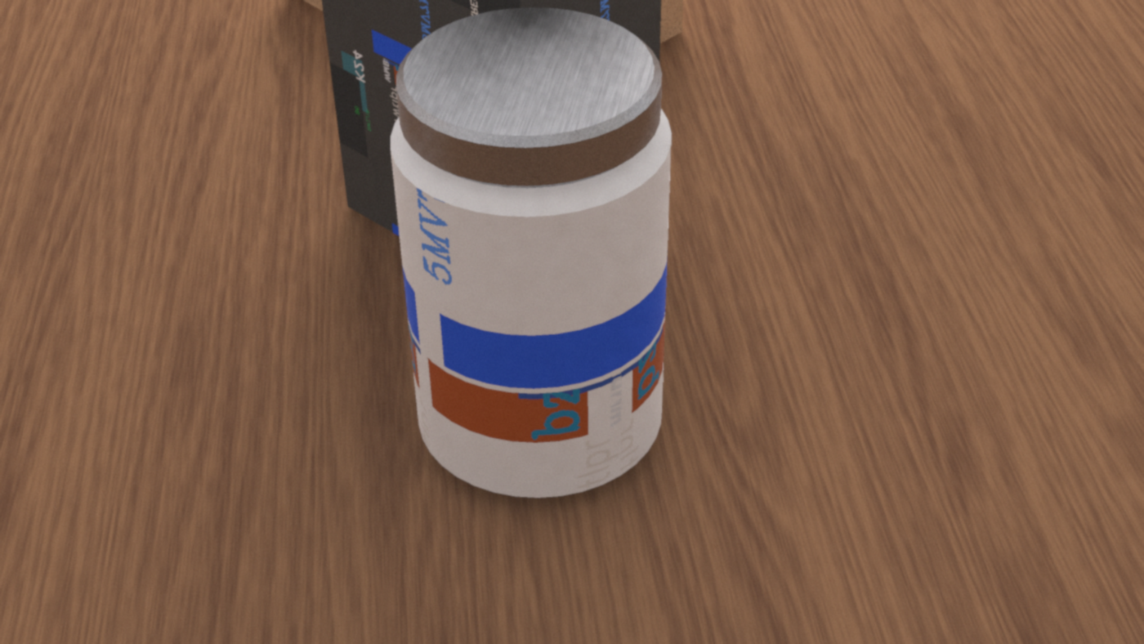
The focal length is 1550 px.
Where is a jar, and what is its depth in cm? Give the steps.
Position in the image: (534, 246)
Edges: (401, 247), (667, 257)
Apparent size = √((667 − 401)² + (257 − 247)²) = 266 px
Actual size ≈ 7.0 cm
Depth = focal length × actual size ÷ apparent size = 1550 × 7.0 ÷ 266 = 40.8 cm
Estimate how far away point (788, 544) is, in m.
0.43
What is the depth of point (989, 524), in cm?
43.7
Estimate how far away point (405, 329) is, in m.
0.51
